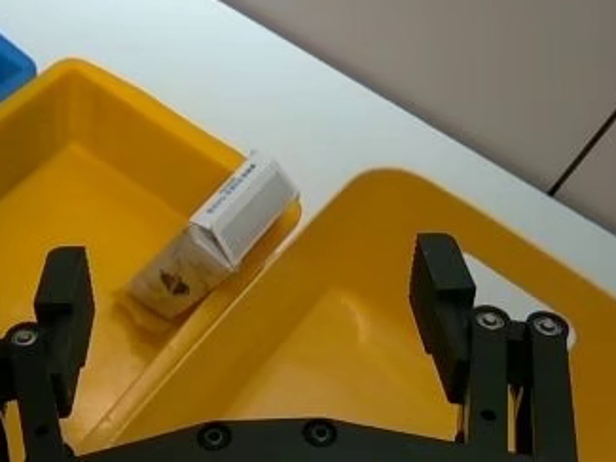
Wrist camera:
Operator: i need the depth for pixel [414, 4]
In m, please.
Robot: About 0.528 meters.
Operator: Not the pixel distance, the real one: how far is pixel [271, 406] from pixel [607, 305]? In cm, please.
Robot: About 17.9 centimeters.
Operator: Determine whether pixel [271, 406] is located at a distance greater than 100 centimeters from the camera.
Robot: Nope.
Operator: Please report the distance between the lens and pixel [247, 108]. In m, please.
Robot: About 0.546 meters.
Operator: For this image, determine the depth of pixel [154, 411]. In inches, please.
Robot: About 12.1 inches.
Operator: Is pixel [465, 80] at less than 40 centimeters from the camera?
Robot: Nope.
